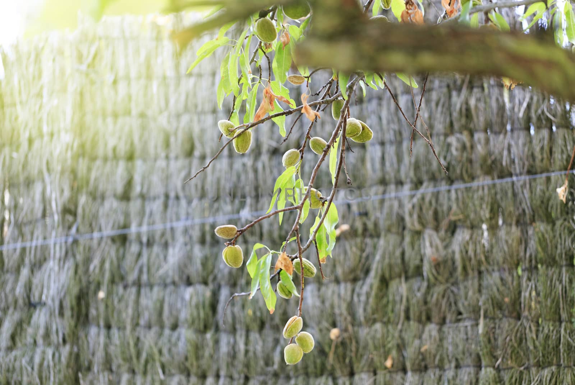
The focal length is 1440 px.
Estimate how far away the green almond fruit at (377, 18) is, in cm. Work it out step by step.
Opposite edges: (369, 17), (388, 20)
Actual span ≈ 2.5 cm
Apparent span = sqrt((388 - 369)^2 + (20 - 17)^2) = 19 px
Distance from the camera = focal length * actual span / apparent span = 1440 * 2.5 / 19 = 189.5 cm
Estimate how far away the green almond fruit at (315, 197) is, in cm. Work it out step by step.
Opposite edges: (314, 188), (314, 209)
Actual span ≈ 2.9 cm
Apparent span = 209 - 188 = 21 px
Distance from the camera = focal length * actual span / apparent span = 1440 * 2.9 / 21 = 198.9 cm
